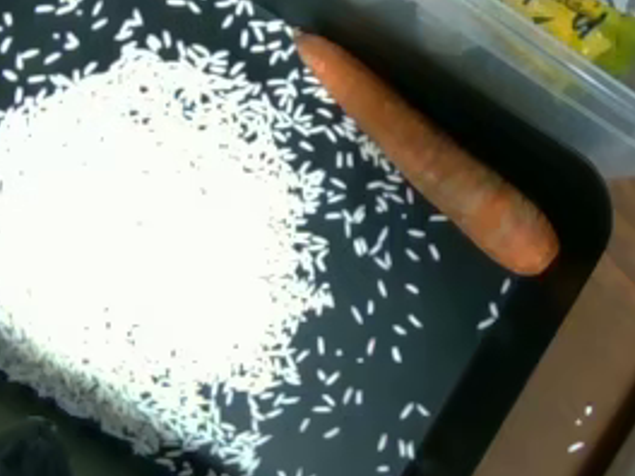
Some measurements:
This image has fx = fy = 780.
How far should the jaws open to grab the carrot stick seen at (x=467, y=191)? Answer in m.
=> 0.022 metres
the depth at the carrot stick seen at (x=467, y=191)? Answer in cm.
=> 29.1 centimetres
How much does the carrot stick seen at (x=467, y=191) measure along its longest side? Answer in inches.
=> 5.0 inches
